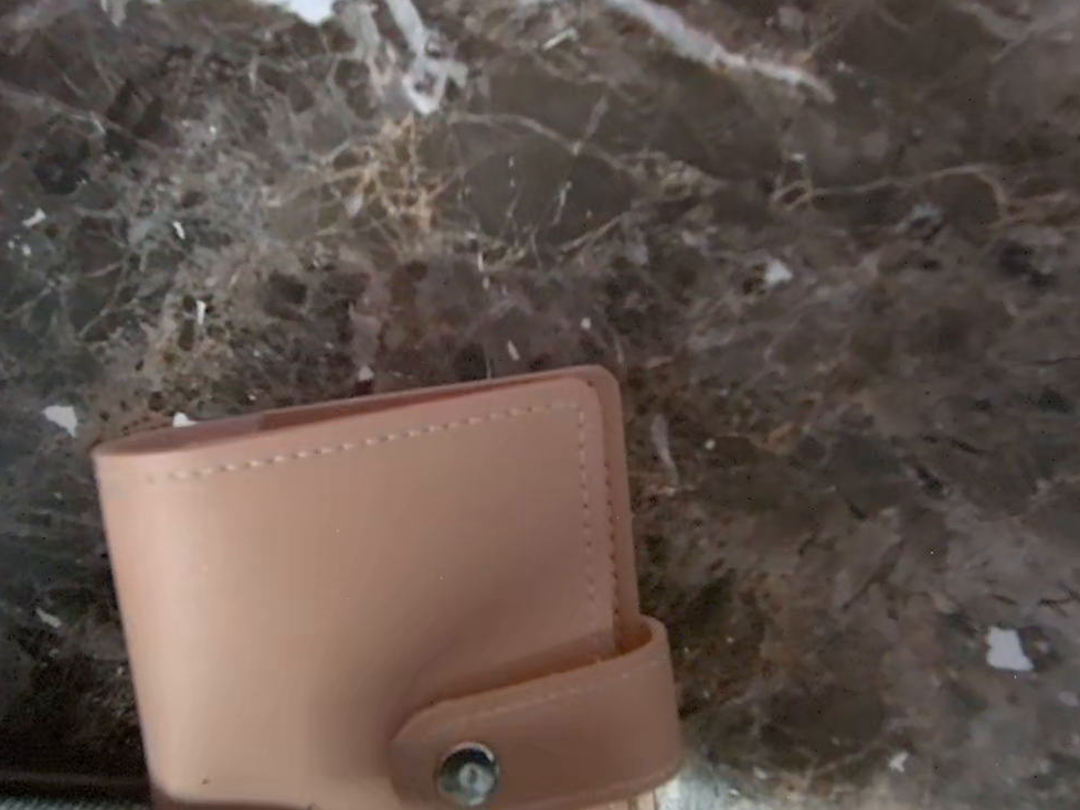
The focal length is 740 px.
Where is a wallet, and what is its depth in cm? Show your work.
Pixel: (405, 672)
Edge pixels: (153, 784), (674, 694)
Span in pixels = sqrt((674 - 153)^2 + (784 - 694)^2) = 529 px
Actual span: about 7.7 cm
Distance = focal length * actual span / span in pixels = 740 * 7.7 / 529 = 10.8 cm
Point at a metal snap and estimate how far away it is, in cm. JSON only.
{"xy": [472, 764], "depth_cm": 10.5}
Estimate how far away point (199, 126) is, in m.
0.139
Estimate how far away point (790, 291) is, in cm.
12.1
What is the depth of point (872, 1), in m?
0.115
